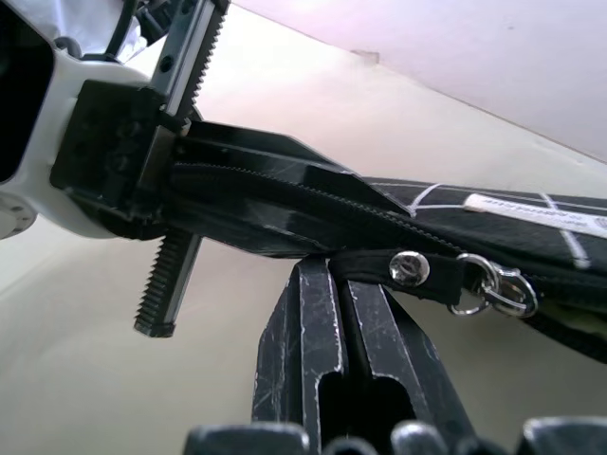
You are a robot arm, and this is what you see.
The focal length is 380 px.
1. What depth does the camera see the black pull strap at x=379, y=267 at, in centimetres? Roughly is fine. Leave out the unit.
8
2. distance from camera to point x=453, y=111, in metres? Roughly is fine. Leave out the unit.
0.23
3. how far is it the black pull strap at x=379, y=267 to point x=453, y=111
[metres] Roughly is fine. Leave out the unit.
0.19
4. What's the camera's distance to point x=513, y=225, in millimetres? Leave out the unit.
87
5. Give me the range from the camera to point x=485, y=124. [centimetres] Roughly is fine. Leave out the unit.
22
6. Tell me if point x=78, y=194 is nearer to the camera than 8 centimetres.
No
